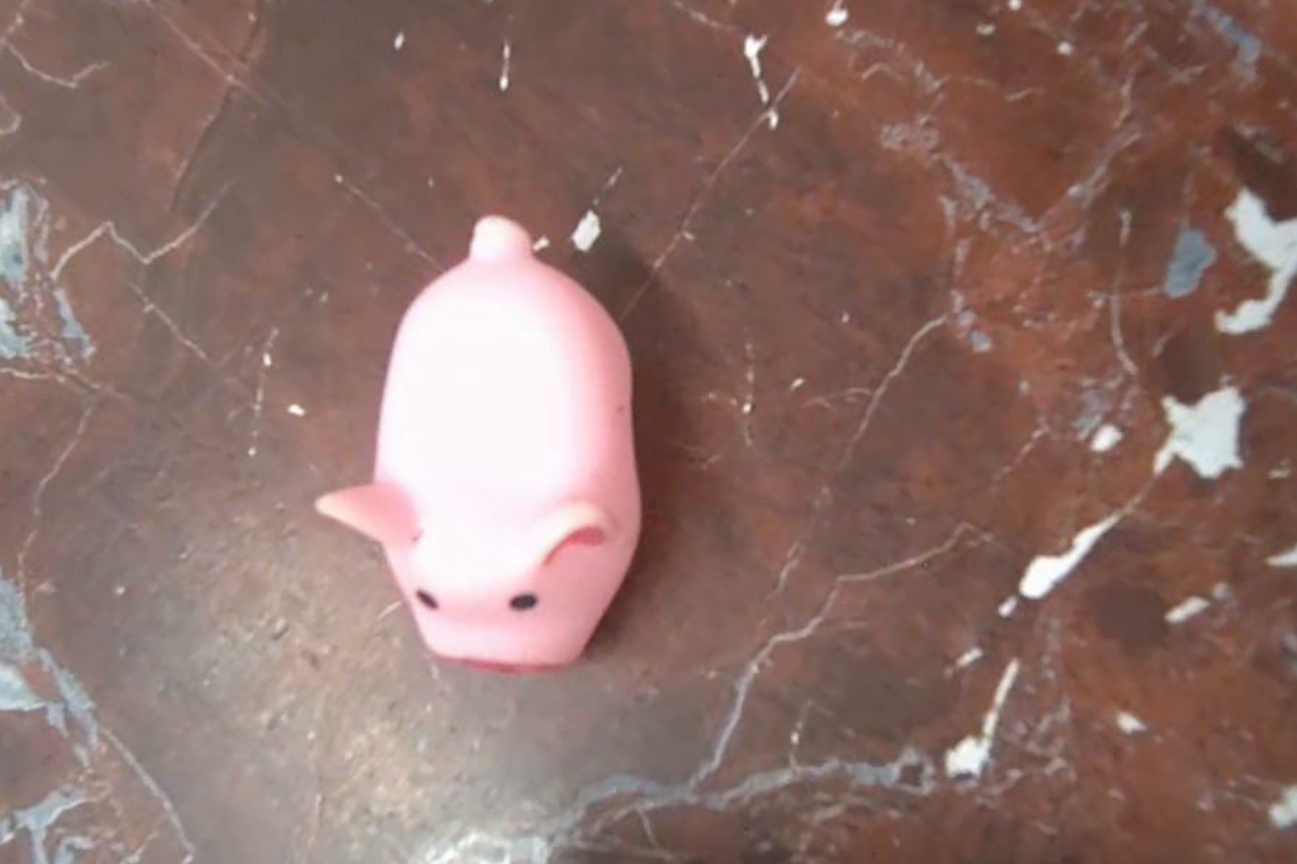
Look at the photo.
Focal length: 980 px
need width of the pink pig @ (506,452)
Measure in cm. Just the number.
3
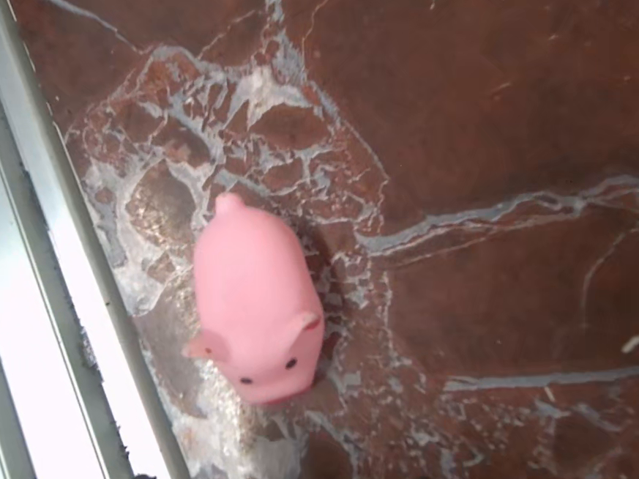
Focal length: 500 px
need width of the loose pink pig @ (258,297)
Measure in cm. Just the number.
3
